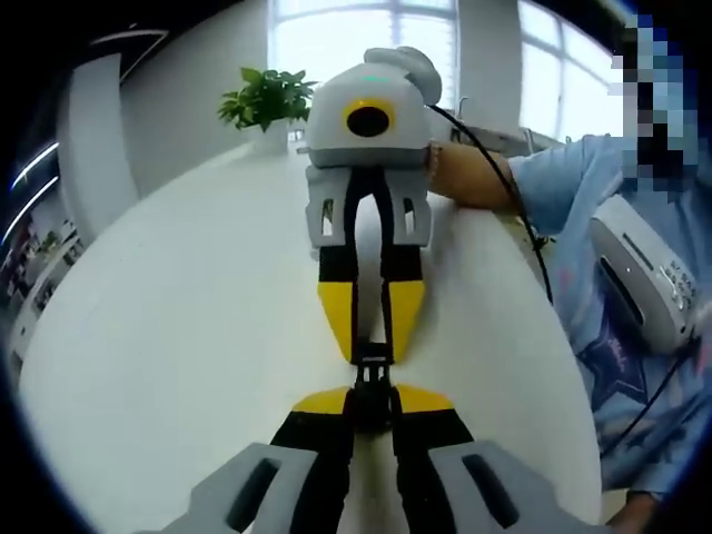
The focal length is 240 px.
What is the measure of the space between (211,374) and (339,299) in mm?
102

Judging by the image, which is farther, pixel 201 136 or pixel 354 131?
pixel 201 136

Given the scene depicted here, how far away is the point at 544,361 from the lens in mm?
123

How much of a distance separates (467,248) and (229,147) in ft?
4.702

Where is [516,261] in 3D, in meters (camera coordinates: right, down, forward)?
(0.154, -0.019, 0.206)

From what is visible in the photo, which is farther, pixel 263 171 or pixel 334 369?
pixel 263 171

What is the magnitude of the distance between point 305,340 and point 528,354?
0.154 meters

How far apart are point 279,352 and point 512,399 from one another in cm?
14.9

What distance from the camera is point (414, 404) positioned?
86mm

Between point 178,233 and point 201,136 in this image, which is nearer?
point 178,233

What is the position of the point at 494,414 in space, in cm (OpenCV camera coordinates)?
(7.2, 7.6, 10.3)

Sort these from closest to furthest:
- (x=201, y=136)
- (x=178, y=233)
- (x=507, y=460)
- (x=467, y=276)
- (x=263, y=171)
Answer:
1. (x=507, y=460)
2. (x=467, y=276)
3. (x=178, y=233)
4. (x=263, y=171)
5. (x=201, y=136)

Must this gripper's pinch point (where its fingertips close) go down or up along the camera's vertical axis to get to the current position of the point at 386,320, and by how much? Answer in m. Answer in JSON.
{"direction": "up", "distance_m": 0.026}

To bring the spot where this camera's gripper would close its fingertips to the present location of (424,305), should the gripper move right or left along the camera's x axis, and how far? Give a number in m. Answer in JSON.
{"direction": "right", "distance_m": 0.045}

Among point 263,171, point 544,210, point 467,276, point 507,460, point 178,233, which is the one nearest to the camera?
point 507,460

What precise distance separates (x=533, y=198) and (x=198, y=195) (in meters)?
0.661

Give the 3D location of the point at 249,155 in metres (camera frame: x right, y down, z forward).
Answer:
(-0.469, -0.502, 0.767)

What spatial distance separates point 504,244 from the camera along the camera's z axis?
23.1 cm

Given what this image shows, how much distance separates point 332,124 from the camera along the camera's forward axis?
0.371 feet

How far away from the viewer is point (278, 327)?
15.5 centimetres

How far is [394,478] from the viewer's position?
8.3 cm

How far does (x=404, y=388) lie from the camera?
0.098 meters

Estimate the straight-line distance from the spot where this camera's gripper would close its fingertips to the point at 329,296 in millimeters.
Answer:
47

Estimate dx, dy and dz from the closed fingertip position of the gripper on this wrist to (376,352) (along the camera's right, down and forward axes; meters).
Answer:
(0.008, -0.008, 0.010)

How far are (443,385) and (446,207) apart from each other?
0.809ft

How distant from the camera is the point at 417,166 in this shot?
0.139 meters

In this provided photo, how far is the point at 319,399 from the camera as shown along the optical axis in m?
0.090
